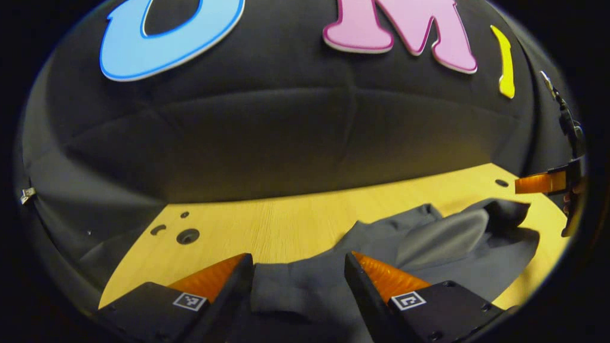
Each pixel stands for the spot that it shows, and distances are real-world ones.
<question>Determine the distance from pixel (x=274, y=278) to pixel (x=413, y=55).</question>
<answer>Roughly 0.456 meters in a straight line.</answer>
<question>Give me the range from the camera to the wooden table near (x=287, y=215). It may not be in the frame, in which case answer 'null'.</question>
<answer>I'd say 0.371 meters.</answer>
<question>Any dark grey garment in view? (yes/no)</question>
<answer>yes</answer>
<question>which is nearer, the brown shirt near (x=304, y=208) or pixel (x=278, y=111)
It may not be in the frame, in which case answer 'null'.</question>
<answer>null</answer>
